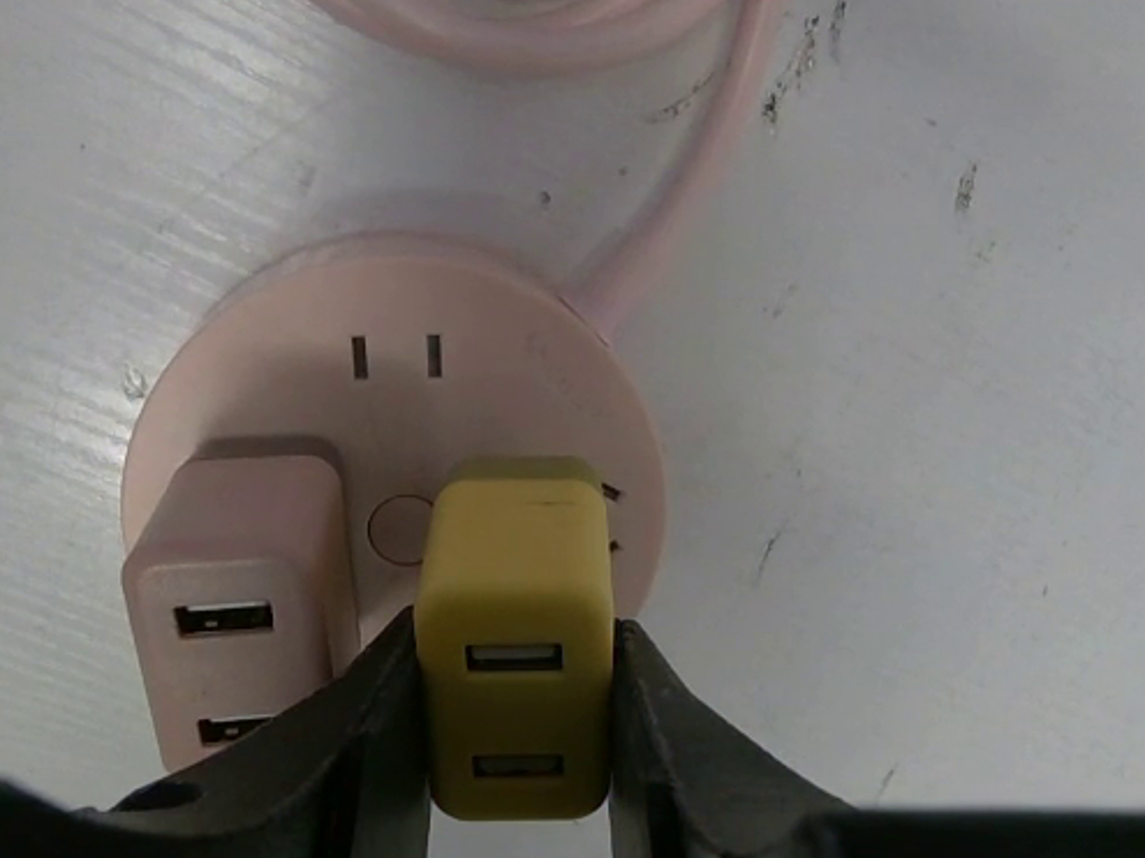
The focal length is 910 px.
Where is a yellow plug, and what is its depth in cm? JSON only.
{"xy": [514, 611], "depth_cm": 12.0}
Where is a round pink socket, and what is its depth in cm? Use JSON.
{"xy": [401, 357], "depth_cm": 14.9}
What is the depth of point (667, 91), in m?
0.169
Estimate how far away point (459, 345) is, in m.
0.149
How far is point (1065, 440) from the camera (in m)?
0.215
